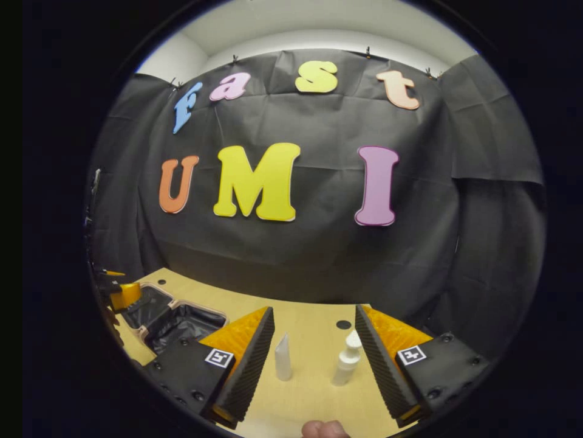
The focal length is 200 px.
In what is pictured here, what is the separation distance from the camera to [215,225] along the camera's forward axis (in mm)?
818

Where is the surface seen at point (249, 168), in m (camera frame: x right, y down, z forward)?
(-0.167, -0.231, 0.765)

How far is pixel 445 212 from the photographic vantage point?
0.694 meters

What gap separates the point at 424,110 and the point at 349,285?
0.963 metres

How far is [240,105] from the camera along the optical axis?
765 millimetres

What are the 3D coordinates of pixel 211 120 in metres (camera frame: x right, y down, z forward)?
(-0.407, -0.563, 0.825)

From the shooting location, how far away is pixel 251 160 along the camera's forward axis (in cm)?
76.9

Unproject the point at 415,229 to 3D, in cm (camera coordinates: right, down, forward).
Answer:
(49.4, 3.5, 69.3)

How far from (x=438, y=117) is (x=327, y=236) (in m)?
0.876

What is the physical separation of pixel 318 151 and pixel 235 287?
28.81 inches

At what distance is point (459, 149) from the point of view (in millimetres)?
654

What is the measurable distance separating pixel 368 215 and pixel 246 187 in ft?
1.574

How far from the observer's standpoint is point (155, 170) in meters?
0.925

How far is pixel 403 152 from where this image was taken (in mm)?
656

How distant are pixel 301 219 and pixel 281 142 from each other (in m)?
0.352

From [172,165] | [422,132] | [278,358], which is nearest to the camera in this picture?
[278,358]

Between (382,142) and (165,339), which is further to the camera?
(382,142)

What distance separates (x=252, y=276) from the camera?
79.5cm

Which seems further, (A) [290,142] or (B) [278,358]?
(A) [290,142]

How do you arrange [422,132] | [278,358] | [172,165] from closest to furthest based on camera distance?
[278,358], [422,132], [172,165]

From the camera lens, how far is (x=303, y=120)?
28.15 inches

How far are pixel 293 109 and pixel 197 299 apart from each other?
3.305ft

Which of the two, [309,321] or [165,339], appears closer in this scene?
[165,339]
